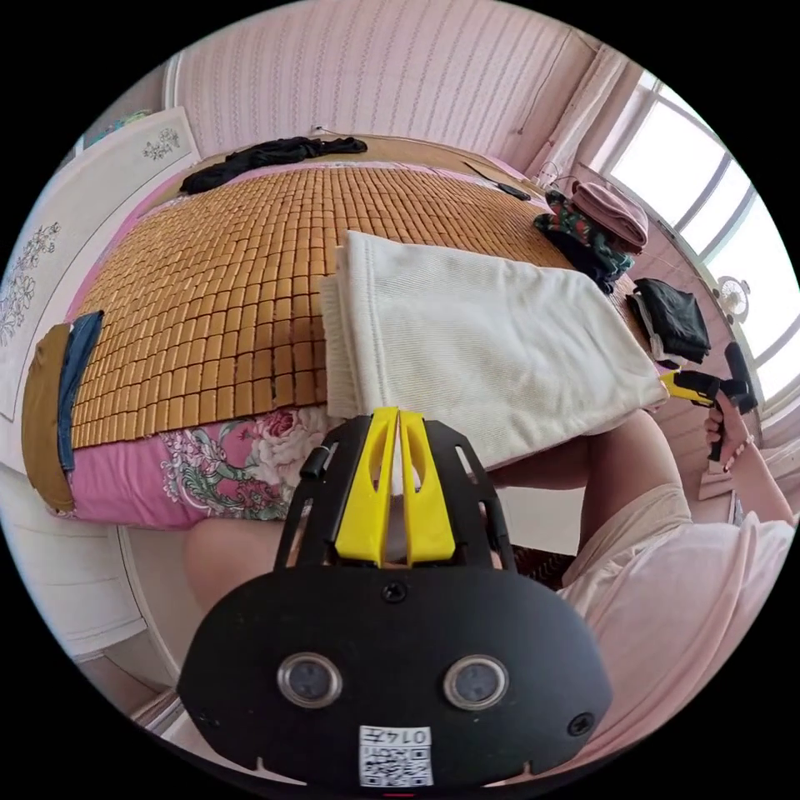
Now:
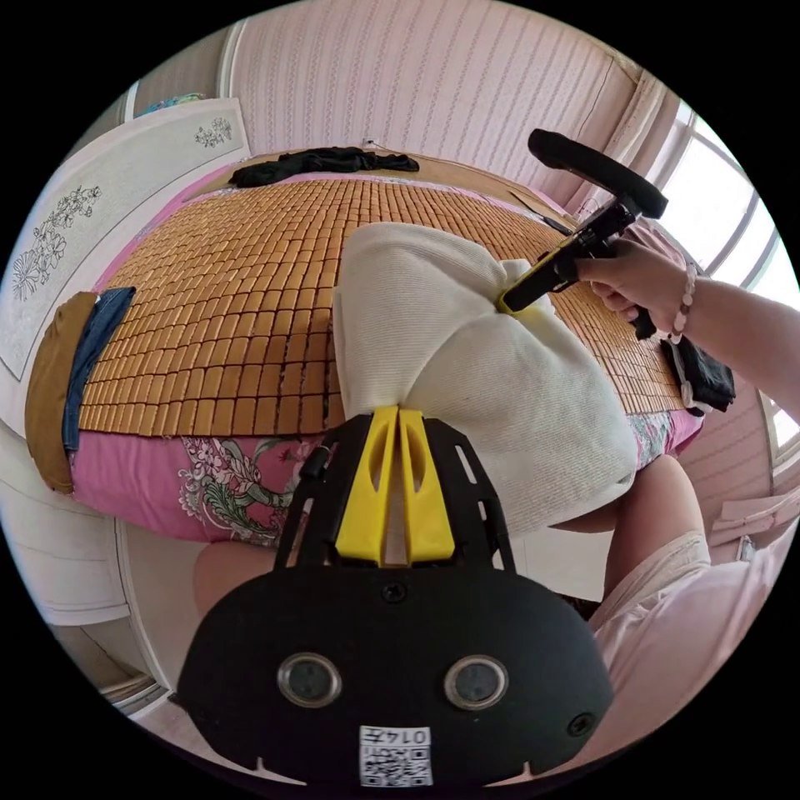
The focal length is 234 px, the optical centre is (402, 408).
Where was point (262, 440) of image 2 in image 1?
[225, 424]
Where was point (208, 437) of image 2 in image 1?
[181, 429]
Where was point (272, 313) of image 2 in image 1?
[223, 313]
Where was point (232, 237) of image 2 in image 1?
[185, 247]
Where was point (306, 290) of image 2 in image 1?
[251, 286]
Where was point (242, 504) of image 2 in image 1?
[213, 482]
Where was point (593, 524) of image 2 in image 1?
[567, 480]
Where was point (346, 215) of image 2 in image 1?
[289, 207]
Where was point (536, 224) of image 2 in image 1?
[488, 191]
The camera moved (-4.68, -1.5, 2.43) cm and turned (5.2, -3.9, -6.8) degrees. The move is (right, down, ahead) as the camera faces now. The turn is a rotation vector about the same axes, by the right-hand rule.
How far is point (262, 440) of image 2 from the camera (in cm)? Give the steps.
Match in image 1: (225, 424)
Lens distortion: too large to triangulate
Depth by eye ≈ 19.4 cm
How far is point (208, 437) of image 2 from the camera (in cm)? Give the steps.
Match in image 1: (181, 429)
Lens distortion: too large to triangulate
Depth by eye ≈ 18.1 cm
